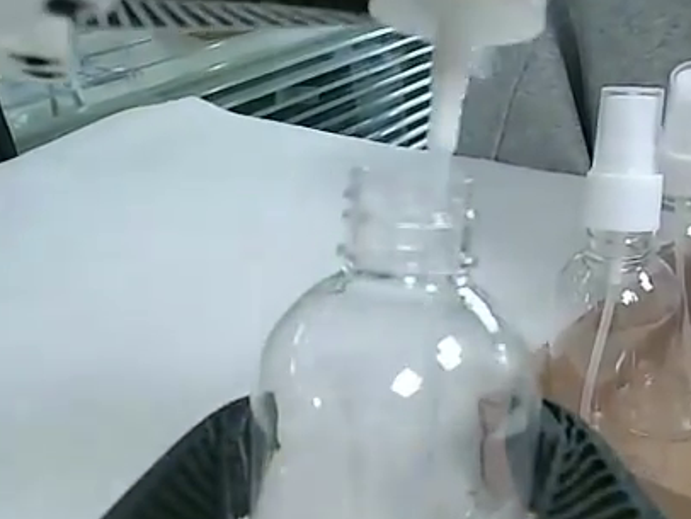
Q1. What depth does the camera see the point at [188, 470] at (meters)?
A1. That's 0.109 meters.

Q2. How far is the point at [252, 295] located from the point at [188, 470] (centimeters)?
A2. ~36.5 centimeters

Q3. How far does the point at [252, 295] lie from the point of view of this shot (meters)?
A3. About 0.472 meters from the camera.

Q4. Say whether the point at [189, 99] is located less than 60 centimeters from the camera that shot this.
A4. no

